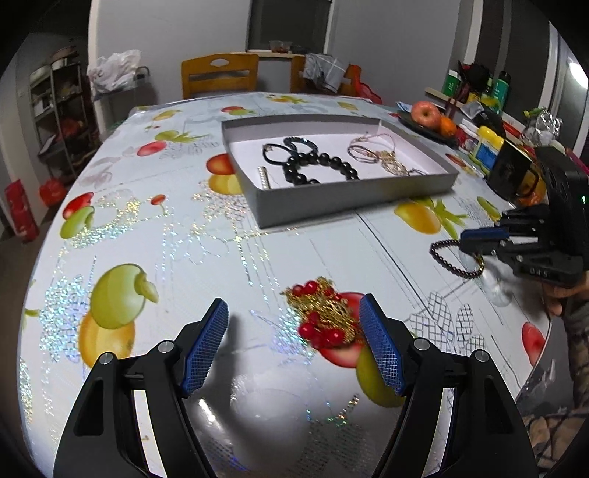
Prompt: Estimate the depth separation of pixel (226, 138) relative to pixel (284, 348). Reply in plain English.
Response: The difference in camera distance, pixel (226, 138) minus pixel (284, 348), is 15.4 cm.

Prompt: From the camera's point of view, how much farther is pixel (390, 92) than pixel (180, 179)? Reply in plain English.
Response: Along the optical axis, pixel (390, 92) is offset behind pixel (180, 179) by 91.6 cm.

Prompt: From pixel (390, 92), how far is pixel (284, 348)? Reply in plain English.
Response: The distance separating pixel (390, 92) and pixel (284, 348) is roughly 158.9 cm.

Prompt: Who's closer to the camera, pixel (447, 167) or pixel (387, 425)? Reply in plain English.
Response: In the comparison between pixel (447, 167) and pixel (387, 425), the closer to the camera is pixel (387, 425).

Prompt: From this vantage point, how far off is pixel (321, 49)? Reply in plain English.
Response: Pixel (321, 49) lies at roughly 108.5 cm from the camera.

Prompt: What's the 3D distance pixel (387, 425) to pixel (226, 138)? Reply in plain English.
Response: From pixel (387, 425) to pixel (226, 138) it is 34.2 cm.

